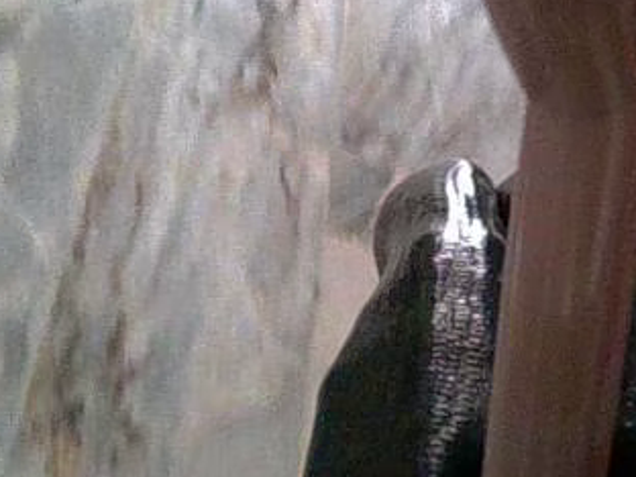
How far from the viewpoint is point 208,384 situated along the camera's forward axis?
0.858 meters

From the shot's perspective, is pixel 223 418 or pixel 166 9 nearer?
pixel 223 418

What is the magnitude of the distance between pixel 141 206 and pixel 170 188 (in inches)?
1.50

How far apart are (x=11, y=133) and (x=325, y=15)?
0.427 metres

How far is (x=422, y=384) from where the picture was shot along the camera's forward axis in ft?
0.201

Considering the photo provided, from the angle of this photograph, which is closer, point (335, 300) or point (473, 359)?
point (473, 359)

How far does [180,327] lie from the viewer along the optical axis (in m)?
0.899

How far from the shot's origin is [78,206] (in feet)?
3.341

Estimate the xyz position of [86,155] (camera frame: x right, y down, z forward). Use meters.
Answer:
(-0.279, -0.102, 1.055)

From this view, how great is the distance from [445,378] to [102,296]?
0.916 m

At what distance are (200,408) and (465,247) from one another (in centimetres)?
80.2

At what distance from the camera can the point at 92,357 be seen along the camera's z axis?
91.0 centimetres

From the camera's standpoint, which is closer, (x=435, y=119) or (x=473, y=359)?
(x=473, y=359)

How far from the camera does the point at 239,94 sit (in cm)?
104.1

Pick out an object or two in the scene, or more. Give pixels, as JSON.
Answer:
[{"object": "pink hanger", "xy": [563, 60]}]

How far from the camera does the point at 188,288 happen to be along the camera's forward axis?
920 millimetres

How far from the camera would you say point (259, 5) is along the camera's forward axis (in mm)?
1118

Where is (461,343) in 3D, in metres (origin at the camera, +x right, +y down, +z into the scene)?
(0.011, 0.008, 0.064)
